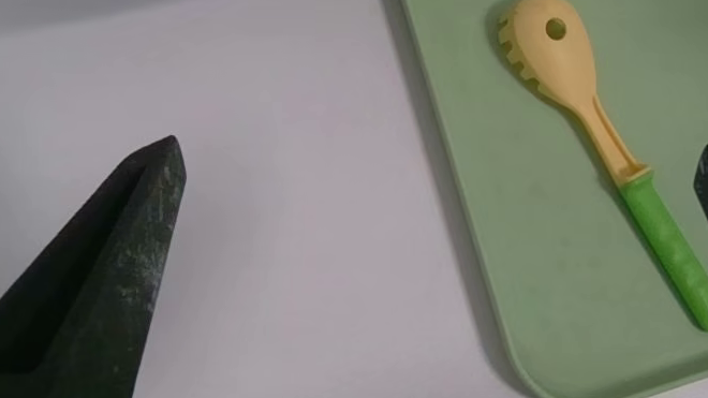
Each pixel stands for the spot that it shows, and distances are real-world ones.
Distance of pixel (696, 98) relative to pixel (381, 107)? Roughly is fine.

It comes to 15 centimeters.

Give the depth of pixel (603, 256) relative to the camera. Roughly is fine.

Looks like 30 centimeters.

How far is it from pixel (531, 92) over to pixel (668, 116)? Roughly is fine.

roughly 7 centimeters

